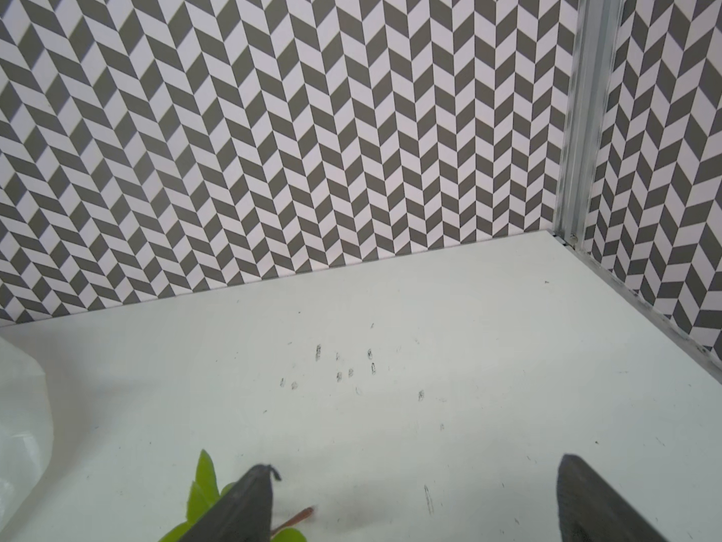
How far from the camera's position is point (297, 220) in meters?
0.470

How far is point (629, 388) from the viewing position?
0.759 ft

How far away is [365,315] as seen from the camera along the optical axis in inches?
13.91

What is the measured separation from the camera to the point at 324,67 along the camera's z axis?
0.393m

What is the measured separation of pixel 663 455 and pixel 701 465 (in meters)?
0.019

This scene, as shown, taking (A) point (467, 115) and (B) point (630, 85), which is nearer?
(B) point (630, 85)

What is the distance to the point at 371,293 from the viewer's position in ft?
1.244

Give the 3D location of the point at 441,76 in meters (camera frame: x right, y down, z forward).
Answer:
(0.097, -0.216, 0.401)

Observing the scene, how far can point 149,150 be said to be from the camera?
42.4 cm

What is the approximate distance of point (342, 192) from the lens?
0.456 metres

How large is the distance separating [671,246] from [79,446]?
546 mm

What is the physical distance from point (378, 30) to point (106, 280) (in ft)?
1.514

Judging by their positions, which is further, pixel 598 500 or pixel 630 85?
pixel 630 85

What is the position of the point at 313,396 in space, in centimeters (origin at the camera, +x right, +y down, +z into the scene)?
(-3.7, 9.6, 27.8)

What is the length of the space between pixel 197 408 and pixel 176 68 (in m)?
0.332

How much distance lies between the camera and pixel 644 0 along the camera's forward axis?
306 mm

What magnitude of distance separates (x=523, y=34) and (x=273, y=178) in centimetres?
33.8

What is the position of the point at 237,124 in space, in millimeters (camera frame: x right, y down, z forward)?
(-142, -161, 416)

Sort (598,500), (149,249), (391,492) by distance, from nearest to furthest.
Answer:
(598,500) → (391,492) → (149,249)

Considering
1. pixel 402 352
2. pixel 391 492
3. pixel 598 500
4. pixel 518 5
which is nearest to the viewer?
pixel 598 500

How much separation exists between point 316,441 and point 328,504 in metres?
0.043

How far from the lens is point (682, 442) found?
19.4 centimetres
